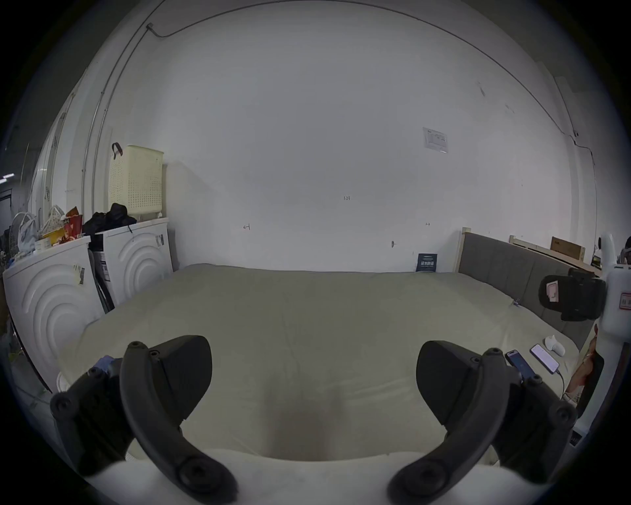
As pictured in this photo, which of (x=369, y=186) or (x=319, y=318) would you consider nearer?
(x=319, y=318)

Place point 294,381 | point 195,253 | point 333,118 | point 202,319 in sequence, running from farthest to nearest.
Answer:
point 195,253 → point 333,118 → point 202,319 → point 294,381

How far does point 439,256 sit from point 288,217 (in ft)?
3.767

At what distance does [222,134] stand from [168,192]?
60.4 cm

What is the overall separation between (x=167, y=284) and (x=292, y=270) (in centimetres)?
76.1

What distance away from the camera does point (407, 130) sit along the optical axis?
3.318 feet

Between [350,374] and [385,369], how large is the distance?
0.097m

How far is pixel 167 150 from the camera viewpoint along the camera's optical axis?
1006mm

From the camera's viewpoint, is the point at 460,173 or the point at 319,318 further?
the point at 460,173

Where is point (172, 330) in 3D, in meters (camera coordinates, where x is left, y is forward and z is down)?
(0.493, 0.479, 0.263)

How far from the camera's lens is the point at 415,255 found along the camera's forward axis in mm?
1228

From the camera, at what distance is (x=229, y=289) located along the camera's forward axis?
841 mm

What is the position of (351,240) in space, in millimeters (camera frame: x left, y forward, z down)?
(-233, 1195, -82)

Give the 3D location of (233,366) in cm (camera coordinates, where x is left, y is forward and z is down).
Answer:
(21.6, 40.0, 29.5)

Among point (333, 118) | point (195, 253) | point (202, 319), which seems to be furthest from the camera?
point (195, 253)

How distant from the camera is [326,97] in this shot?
959 millimetres

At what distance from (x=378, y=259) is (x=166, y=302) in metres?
1.253

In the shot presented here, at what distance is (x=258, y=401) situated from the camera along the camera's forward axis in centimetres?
30.9

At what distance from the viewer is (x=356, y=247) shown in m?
1.205

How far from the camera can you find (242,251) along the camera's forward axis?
47.40 inches

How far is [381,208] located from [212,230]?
116.0cm

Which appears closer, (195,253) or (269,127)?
(269,127)

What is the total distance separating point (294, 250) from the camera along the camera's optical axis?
3.955 ft
